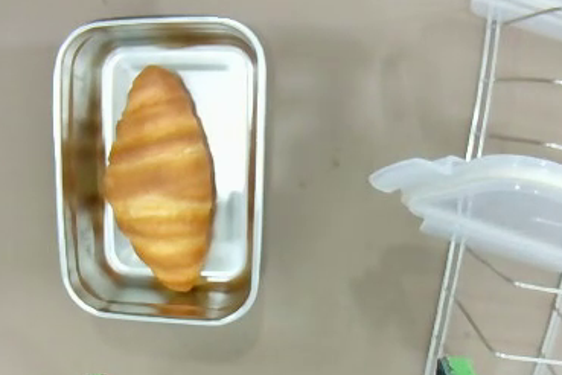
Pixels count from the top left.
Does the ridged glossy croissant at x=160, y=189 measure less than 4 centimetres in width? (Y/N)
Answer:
N
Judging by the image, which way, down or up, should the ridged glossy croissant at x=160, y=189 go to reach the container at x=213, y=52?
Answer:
up
